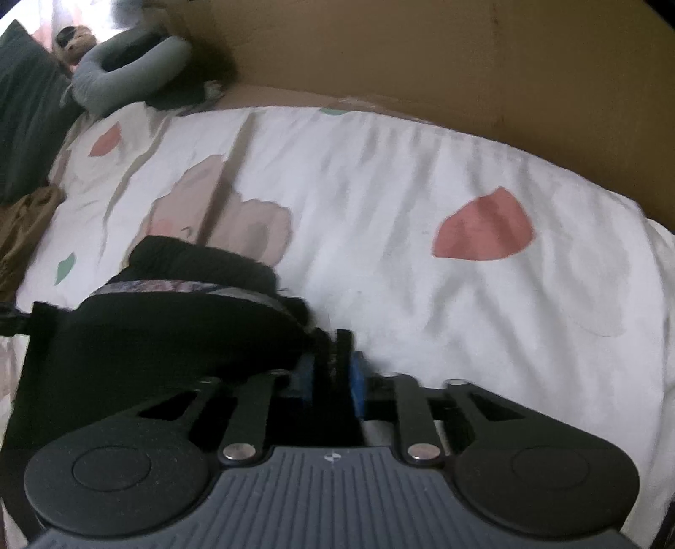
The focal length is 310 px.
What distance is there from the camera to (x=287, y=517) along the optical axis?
41 mm

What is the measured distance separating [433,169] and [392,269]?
0.100 metres

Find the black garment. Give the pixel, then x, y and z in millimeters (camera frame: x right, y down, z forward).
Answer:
(177, 338), at (-64, 21, 116)

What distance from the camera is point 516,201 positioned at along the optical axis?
193 millimetres

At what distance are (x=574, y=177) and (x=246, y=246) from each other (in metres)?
0.268

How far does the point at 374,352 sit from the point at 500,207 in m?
0.135

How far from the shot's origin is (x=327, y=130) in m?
0.289

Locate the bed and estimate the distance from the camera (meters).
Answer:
(422, 190), 0.219 meters

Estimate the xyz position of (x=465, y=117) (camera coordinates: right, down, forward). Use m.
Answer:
(0.129, -0.166, 0.256)

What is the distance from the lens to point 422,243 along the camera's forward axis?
0.196 m

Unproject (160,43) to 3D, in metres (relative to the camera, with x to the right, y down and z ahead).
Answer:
(-0.357, -0.498, 0.418)

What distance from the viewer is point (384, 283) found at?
0.187m

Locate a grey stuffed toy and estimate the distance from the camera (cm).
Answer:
(127, 80), 39.5 cm

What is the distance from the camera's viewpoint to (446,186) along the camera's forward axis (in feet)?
0.708

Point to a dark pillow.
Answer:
[25, 127]

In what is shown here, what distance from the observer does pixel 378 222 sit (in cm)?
21.2

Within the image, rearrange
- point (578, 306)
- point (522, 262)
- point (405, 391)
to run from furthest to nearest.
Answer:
point (522, 262) → point (578, 306) → point (405, 391)

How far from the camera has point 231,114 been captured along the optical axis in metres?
0.365

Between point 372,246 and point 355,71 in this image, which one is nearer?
point 372,246

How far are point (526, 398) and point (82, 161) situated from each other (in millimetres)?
684
